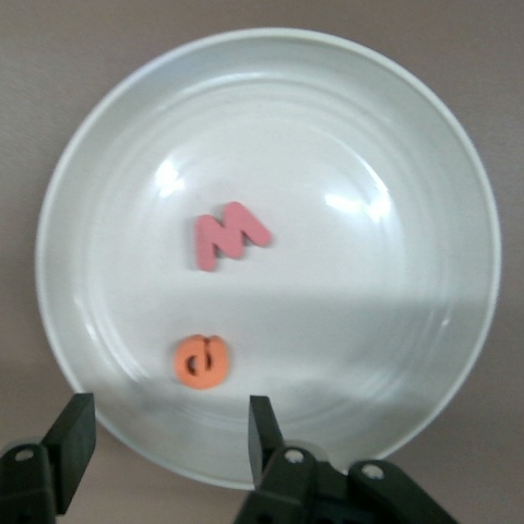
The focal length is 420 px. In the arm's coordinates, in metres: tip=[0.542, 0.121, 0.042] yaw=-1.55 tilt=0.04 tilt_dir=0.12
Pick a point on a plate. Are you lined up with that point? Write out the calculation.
Plate: pixel (353, 317)
Going straight down, the gripper lands at: (178, 382)
Offset right in the image ≈ 0.084 m
Offset up in the image ≈ 0.029 m
Image right, in the arm's axes = (cos(yaw), sin(yaw)) = (cos(-1.55), sin(-1.55)) = (0.021, -1.000)
Image up, in the arm's axes = (-sin(yaw), cos(yaw)) = (1.000, 0.021)
Move = offset right * image right + offset up * image up = 0.084 * (0.021, -1.000) + 0.029 * (1.000, 0.021) = (0.031, -0.083) m
Goal = tip + move = (0.542, 0.121) + (0.031, -0.083) = (0.573, 0.038) m
Length of the move = sqrt(0.031^2 + (-0.083)^2) = 0.089 m
Lined up (within 0.02 m)? 0.089 >= 0.02, so no
